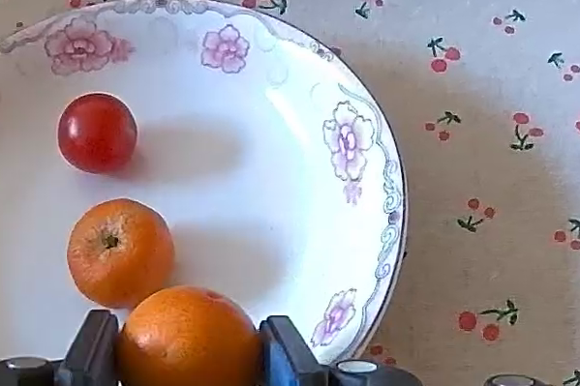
Input: Toward the orange seen at (188,353), does the white flower-rimmed plate seen at (269,165) need to move up or down in the image?
Output: down
Input: From what you can see, is the small red tomato seen at (97,131) too wide to fit between fingers opened to 60mm? Return a boolean.
Output: false
Input: Versus the small red tomato seen at (97,131), is the white flower-rimmed plate seen at (269,165) further right or further left in the image?
Output: right
Input: Horizontally, relative to the orange seen at (188,353), is the small red tomato seen at (97,131) left or right in the picture?
Output: left
Input: Is the orange seen at (188,353) a place that the white flower-rimmed plate seen at (269,165) reaches by moving closer to the camera or farther from the camera?
Output: closer
Input: If the robot picked up the orange seen at (188,353) and carried it over to the small red tomato seen at (97,131), would it move up or down in the image?
Output: up
Input: Which is true of the small red tomato seen at (97,131) compared with the orange seen at (188,353): it is farther from the camera, or it is closer to the camera?
Output: farther
